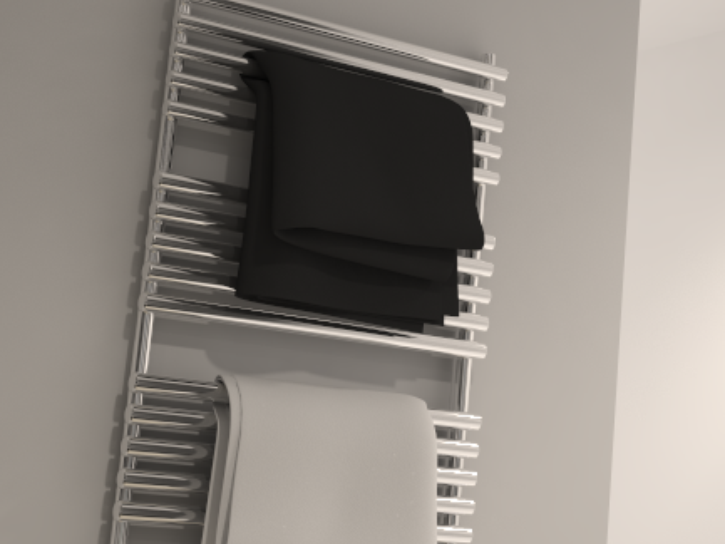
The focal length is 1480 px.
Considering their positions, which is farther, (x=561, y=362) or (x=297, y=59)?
(x=561, y=362)

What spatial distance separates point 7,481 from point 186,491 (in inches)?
7.7

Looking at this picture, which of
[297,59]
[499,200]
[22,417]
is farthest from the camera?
[499,200]

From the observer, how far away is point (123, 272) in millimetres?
1675

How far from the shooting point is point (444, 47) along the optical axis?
193cm

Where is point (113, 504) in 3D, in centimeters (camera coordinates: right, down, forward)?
(-28, 26, 166)

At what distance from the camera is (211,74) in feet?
5.73

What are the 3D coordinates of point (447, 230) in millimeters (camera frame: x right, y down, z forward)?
(100, -50, 1746)

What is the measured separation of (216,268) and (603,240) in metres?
0.60

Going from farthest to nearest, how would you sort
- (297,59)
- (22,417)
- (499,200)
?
(499,200) → (297,59) → (22,417)

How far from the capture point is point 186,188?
167 cm

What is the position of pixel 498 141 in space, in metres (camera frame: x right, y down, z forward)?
(0.18, -0.17, 1.97)

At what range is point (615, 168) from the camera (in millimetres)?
2076

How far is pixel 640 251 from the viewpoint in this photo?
13.0 ft

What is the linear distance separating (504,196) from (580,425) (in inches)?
12.8

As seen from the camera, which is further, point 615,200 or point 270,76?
point 615,200

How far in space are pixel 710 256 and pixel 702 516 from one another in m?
0.64

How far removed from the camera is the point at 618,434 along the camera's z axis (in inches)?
156

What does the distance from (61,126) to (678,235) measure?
2498mm

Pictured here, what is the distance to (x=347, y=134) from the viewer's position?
170 centimetres

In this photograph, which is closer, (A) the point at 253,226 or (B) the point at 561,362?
(A) the point at 253,226

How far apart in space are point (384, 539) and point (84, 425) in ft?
1.20

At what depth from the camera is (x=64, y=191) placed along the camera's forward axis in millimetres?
1642
